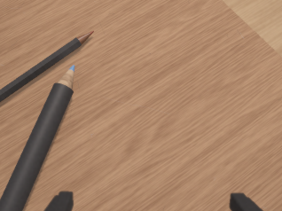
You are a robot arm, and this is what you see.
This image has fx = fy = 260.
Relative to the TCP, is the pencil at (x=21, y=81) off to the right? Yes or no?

No.

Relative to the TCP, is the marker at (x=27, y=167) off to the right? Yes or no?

No.

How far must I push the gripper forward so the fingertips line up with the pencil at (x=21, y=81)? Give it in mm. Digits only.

123

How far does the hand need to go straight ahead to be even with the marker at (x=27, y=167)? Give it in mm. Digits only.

74

